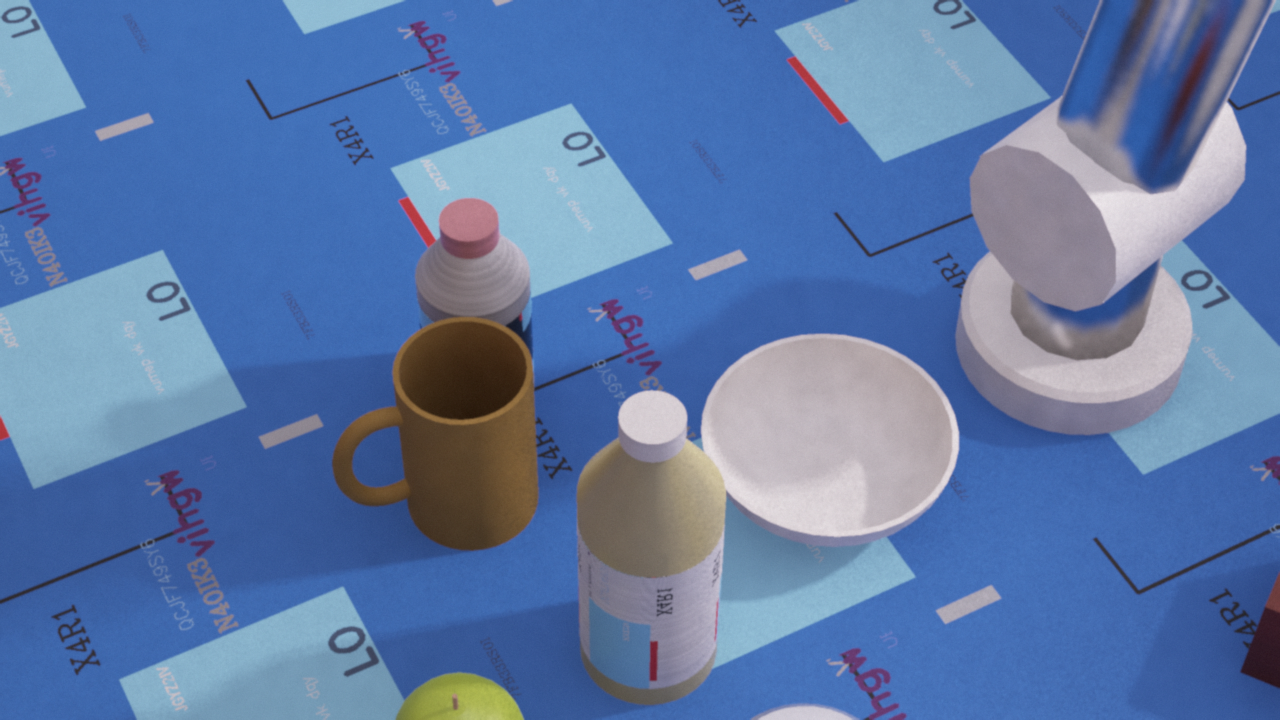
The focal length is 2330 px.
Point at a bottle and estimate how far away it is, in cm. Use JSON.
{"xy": [650, 556], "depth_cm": 104.2}
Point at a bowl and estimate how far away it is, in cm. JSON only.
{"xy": [830, 439], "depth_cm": 124.0}
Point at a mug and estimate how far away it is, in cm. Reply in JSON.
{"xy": [457, 460], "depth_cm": 113.9}
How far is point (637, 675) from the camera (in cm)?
111.9
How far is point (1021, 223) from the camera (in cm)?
117.0
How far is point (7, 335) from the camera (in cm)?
128.8
